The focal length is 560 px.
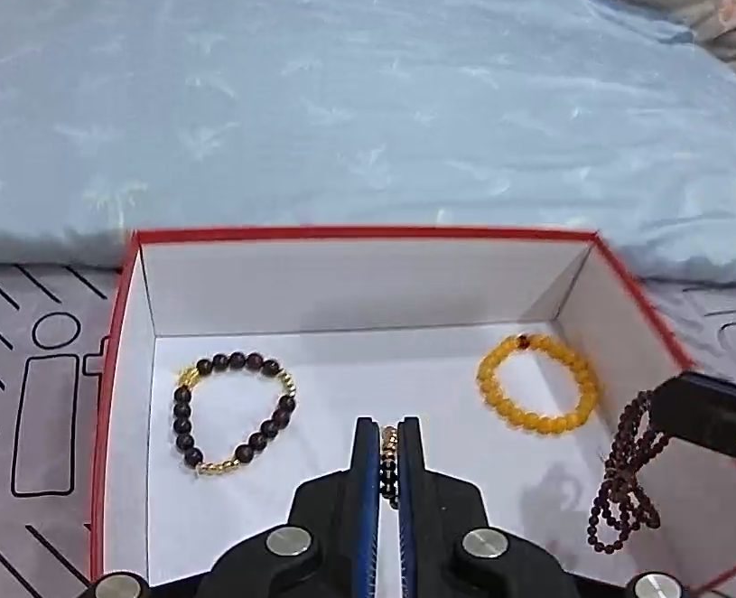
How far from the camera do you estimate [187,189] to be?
293 mm

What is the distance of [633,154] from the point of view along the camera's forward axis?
0.446 meters

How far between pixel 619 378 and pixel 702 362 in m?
0.095

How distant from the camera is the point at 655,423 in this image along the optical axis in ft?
0.522

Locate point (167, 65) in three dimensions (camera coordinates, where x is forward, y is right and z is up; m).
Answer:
(0.409, -0.167, 0.191)

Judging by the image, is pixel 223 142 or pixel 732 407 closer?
pixel 732 407

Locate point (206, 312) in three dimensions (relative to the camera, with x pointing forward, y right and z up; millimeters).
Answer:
(255, -76, -6)

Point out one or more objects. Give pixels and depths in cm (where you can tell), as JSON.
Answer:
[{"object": "yellow bead bracelet", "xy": [536, 385]}, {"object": "red-rimmed box", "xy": [577, 281], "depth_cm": 29.0}, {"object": "garnet strand", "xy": [627, 480]}, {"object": "dark bead bracelet", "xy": [234, 416]}]

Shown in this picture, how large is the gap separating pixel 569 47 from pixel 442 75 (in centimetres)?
32.3

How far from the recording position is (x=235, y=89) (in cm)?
39.1

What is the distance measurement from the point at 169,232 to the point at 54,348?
0.089m

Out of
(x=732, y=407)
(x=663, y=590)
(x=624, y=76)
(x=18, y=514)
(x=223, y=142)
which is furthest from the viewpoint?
(x=624, y=76)

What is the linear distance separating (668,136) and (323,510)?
1.868 ft

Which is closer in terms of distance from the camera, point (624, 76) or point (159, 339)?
point (159, 339)

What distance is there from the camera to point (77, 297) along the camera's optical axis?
267mm

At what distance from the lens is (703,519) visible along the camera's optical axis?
0.637ft

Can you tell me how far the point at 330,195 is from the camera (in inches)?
12.25

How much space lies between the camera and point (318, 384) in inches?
10.09
